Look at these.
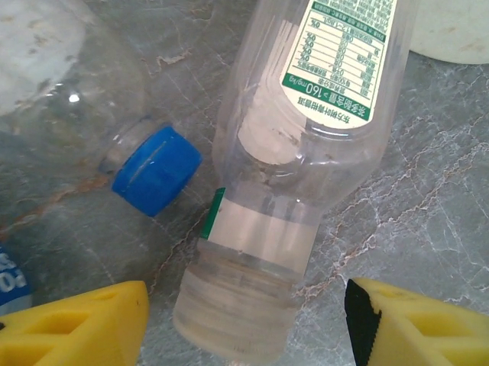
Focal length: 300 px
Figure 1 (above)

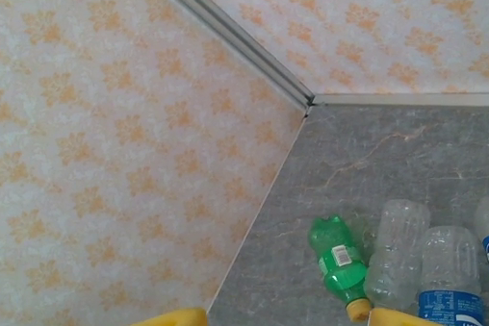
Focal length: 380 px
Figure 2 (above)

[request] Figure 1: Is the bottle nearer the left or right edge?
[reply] left
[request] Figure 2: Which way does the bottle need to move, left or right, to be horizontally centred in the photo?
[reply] left
